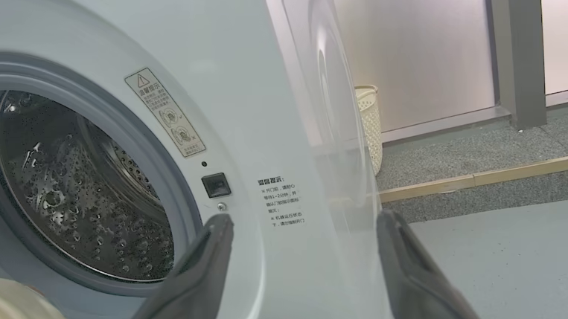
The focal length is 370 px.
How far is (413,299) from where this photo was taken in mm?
82

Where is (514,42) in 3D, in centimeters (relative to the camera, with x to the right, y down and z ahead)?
(64.2, -32.9, 99.0)

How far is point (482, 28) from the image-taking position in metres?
1.115

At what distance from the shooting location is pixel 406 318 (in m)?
0.085

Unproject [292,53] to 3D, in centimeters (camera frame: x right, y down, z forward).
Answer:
(0.7, -8.3, 29.0)

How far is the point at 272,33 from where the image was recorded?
261 mm

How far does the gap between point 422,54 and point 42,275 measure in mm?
1141

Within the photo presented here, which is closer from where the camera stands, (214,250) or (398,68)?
(214,250)

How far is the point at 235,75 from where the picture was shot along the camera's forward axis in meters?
0.278

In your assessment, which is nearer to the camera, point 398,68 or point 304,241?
point 304,241

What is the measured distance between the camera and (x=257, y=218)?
326 mm

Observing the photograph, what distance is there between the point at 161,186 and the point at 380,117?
1.042m

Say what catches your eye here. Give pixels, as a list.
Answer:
- small pale woven bin [368,120]

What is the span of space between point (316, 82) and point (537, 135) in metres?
0.952

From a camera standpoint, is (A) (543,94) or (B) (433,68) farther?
(B) (433,68)

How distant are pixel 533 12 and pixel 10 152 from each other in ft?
3.950

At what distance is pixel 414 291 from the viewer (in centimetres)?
8.2

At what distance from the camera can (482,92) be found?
118.6 cm
